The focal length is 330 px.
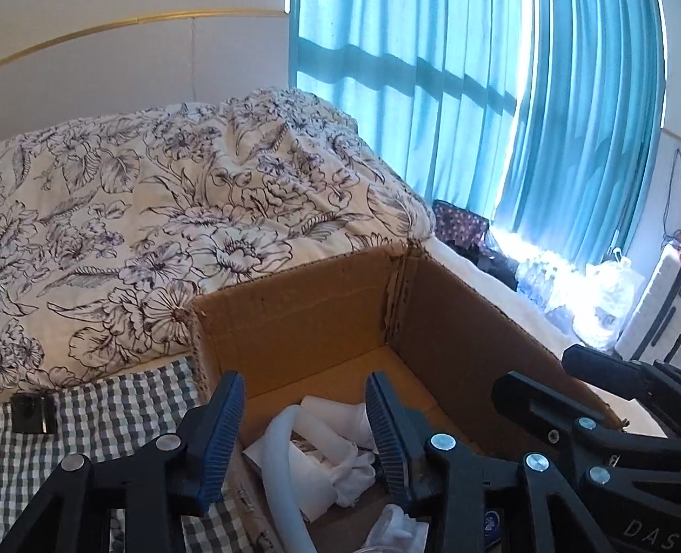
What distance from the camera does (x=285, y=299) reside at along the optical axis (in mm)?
286

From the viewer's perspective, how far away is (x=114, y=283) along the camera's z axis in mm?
349

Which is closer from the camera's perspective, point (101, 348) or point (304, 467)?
point (304, 467)

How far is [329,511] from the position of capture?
23.7 centimetres

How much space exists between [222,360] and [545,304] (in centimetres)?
170.2

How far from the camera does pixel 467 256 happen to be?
5.635ft

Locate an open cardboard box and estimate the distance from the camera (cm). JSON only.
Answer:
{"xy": [468, 314], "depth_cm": 28.4}

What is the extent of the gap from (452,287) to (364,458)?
17.3 cm

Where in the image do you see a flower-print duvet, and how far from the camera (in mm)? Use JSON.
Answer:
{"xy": [154, 228], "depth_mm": 444}

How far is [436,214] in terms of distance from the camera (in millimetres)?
1897

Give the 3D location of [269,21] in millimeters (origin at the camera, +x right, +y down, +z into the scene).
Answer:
(-212, -888, 884)

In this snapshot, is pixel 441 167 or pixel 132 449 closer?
pixel 132 449

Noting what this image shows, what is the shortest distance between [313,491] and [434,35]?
5.734 feet

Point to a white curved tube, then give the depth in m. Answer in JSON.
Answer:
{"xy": [287, 498], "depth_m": 0.176}

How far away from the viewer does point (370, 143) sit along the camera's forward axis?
142.3 centimetres

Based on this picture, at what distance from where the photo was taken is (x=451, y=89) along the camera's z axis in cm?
147.1

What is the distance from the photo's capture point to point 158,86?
2.700 feet

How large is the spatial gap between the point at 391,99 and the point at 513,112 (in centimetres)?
101.3

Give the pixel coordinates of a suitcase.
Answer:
(667, 303)

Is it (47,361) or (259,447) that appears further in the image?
(47,361)

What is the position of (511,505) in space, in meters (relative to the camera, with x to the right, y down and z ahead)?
(0.049, 0.060, 0.066)
